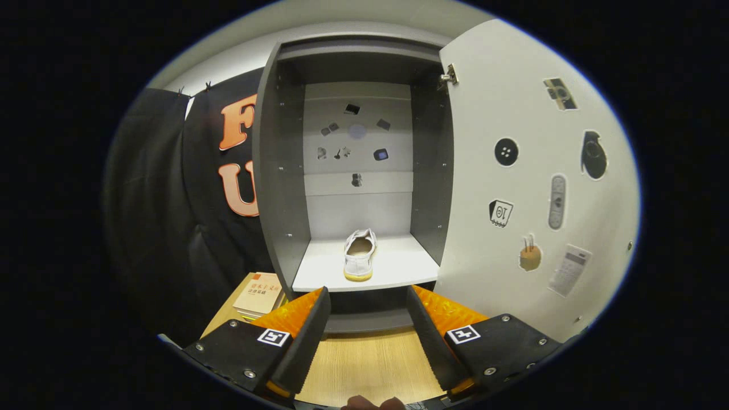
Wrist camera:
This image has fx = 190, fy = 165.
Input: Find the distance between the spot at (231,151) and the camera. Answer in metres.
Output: That's 0.605 metres.
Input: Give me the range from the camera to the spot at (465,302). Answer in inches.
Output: The spot at (465,302) sits about 10.1 inches away.
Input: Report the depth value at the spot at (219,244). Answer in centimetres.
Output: Its depth is about 71.4 centimetres.
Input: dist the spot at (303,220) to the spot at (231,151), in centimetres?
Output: I'd say 52.7 centimetres.
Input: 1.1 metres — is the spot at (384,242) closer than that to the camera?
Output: yes
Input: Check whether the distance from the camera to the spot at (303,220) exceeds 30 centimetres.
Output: yes
